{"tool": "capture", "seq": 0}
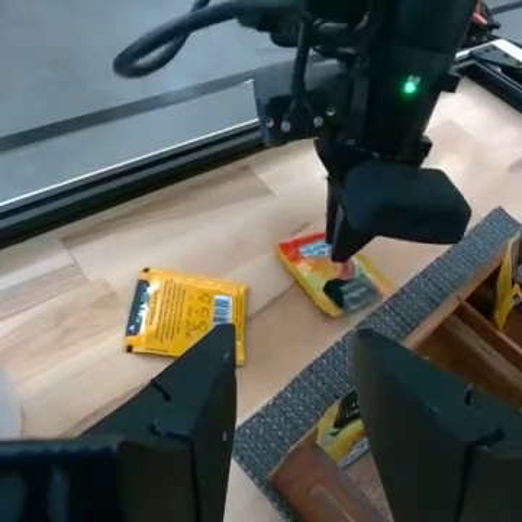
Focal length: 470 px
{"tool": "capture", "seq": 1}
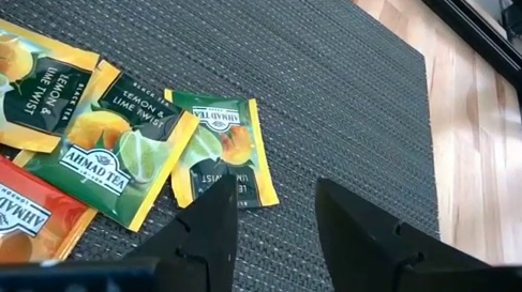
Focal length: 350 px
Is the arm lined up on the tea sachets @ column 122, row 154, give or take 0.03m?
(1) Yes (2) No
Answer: (2)
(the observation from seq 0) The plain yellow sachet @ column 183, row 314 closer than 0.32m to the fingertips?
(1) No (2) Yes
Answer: (2)
